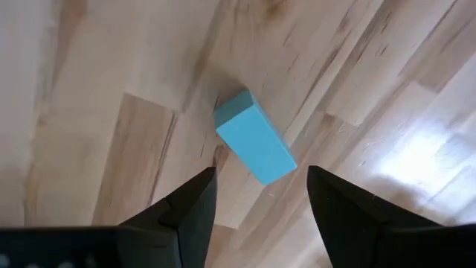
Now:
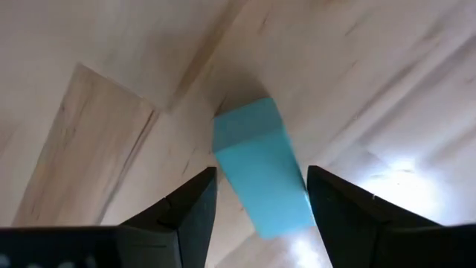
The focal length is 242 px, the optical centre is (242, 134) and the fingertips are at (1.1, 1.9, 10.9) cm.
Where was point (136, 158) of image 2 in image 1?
[168, 150]
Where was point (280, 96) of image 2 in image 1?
[254, 87]
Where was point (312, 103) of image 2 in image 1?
[277, 88]
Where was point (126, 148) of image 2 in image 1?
[160, 144]
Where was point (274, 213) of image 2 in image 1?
[267, 165]
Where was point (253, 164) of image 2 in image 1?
[242, 132]
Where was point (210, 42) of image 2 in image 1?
[201, 60]
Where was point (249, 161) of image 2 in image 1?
[239, 131]
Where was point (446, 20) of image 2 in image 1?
[348, 17]
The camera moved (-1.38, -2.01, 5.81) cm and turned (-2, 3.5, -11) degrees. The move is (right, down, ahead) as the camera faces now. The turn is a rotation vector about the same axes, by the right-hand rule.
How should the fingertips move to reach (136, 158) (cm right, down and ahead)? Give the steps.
Match in image 1: (168, 150)
Lens distortion: small
Without the rotation = (168, 150) rotated by (2, -3.5, 11) degrees = (151, 126)
Disparity in y = 126 - 158 = -32 px
Pixels from centre = 126 - 134 = -8 px
Depth = (focal length * move down - pixels from centre * move ahead) / disparity = (242 * (-2.01) - (-8) * 5.81) / (-32) = (-486.42 - (-46.48)) / (-32) = -439.94 / (-32) = 13.7 cm
Right of the camera = (x - centre x) * depth / focal length = (136 - 242) * 13.7 / 242 = -6.0 cm
Down from the camera = (y - centre y) * depth / focal length = (158 - 134) * 13.7 / 242 = 1.4 cm
Offset = (right, down, depth) - fingertips = (-6.0, 1.4, 13.7) - (1.1, 1.9, 10.9) = (-7.1, -0.5, 2.8) cm
If I closed now, would that point be between the fingertips? no
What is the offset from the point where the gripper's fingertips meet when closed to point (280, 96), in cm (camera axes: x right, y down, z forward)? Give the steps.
Match in image 1: (254, 87)
Lens distortion: small
Without the rotation = (254, 87) rotated by (2, -3.5, 11) degrees = (249, 80)
Disparity in x = 249 - 280 = -31 px
Pixels from centre = 249 - 242 = 7 px
Depth = (focal length * move right - pixels from centre * move ahead) / disparity = (242 * (-1.38) - 7 * 5.81) / (-31) = (-333.96 - 40.67) / (-31) = -374.63 / (-31) = 12.1 cm
Right of the camera = (x - centre x) * depth / focal length = (280 - 242) * 12.1 / 242 = 1.9 cm
Down from the camera = (y - centre y) * depth / focal length = (96 - 134) * 12.1 / 242 = -1.9 cm
Offset = (right, down, depth) - fingertips = (1.9, -1.9, 12.1) - (1.1, 1.9, 10.9) = (0.8, -3.8, 1.2) cm
If I closed now, would that point be between the fingertips? no
